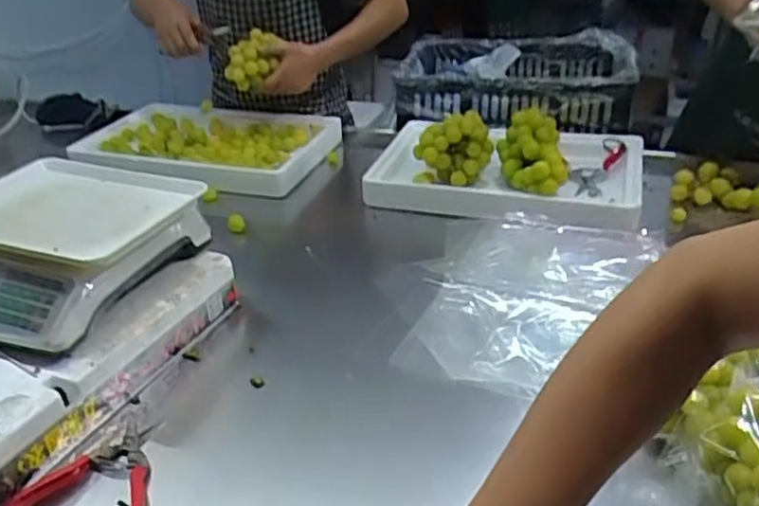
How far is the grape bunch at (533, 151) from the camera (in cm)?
110.7
